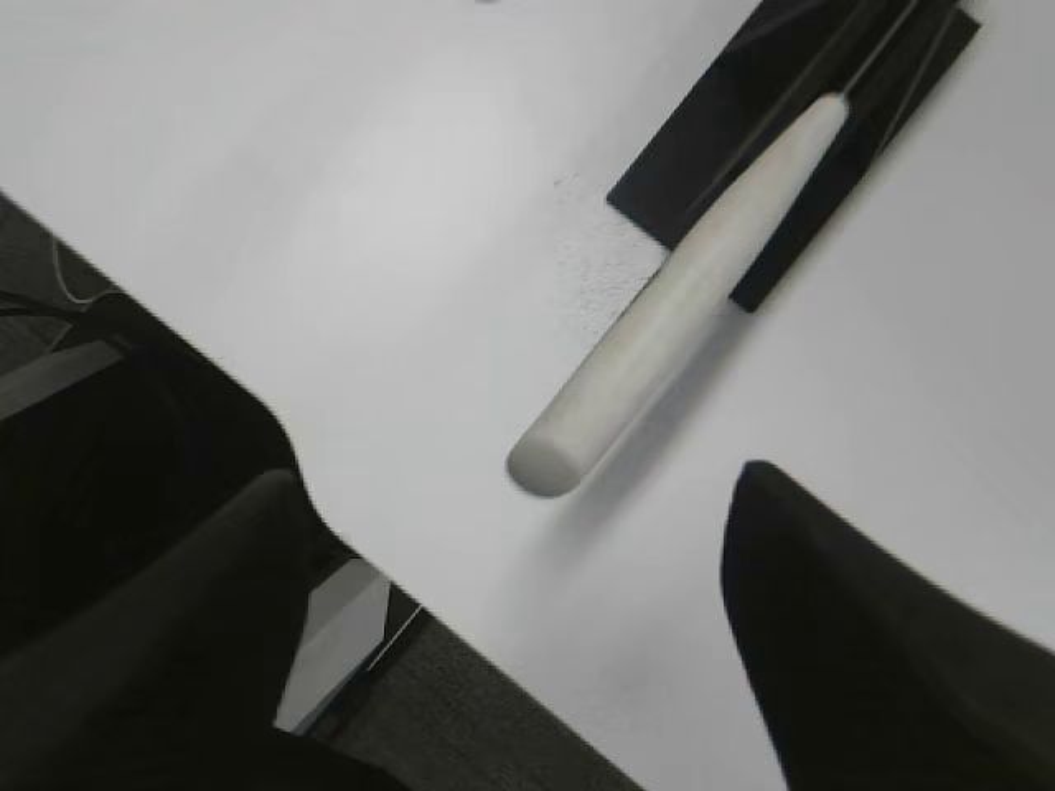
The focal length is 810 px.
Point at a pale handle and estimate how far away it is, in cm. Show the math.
Location: (653, 336)
Edges: (529, 490), (847, 102)
Size in pixels = sqrt((847 - 529)^2 + (490 - 102)^2) = 502 px
Actual size: about 12.7 cm
Distance from the camera = focal length * actual size / size in pixels = 810 * 12.7 / 502 = 20.5 cm
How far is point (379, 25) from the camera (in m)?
0.340
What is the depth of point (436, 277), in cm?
34.2
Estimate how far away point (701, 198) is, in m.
0.333
